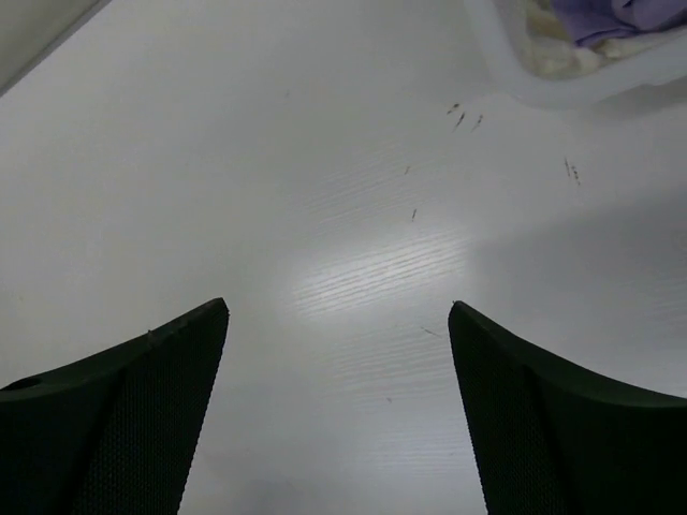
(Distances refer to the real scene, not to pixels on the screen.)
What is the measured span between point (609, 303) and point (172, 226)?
41.6cm

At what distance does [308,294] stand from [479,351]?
0.943ft

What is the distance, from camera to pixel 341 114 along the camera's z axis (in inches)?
14.38

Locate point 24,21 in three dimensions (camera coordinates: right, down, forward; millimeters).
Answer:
(-403, -285, 511)

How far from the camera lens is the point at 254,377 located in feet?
1.39

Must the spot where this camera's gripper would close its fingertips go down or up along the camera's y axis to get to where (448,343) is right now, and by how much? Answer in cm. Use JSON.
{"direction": "down", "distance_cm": 5.3}

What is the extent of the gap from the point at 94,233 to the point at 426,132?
425mm

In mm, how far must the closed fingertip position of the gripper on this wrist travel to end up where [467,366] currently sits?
48

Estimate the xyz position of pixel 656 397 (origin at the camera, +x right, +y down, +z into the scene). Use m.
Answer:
(0.051, 0.024, 0.071)

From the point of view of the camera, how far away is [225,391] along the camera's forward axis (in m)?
0.44

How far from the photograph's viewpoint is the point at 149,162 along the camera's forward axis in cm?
46.8

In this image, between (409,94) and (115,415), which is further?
(409,94)

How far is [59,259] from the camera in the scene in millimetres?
551

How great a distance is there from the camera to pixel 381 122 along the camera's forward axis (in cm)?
35.1

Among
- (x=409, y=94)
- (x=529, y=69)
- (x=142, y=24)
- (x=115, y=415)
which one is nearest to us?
(x=115, y=415)

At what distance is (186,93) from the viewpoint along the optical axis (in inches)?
17.29

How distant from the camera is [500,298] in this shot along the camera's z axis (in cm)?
31.9

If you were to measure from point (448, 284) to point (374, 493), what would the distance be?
20.3 centimetres

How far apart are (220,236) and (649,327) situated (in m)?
0.37

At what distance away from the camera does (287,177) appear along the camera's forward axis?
0.39 meters

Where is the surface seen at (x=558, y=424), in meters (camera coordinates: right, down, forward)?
(0.035, 0.029, 0.070)

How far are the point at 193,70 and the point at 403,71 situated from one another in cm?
23.0

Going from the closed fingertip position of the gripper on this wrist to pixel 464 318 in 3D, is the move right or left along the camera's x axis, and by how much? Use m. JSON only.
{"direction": "right", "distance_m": 0.040}

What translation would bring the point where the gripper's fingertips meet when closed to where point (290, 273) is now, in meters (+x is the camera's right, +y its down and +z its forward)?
(-0.053, -0.002, 0.249)

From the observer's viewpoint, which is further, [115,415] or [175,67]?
[175,67]

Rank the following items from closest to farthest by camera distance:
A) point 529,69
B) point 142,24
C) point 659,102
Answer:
point 529,69 < point 659,102 < point 142,24

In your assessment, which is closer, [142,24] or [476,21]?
[476,21]
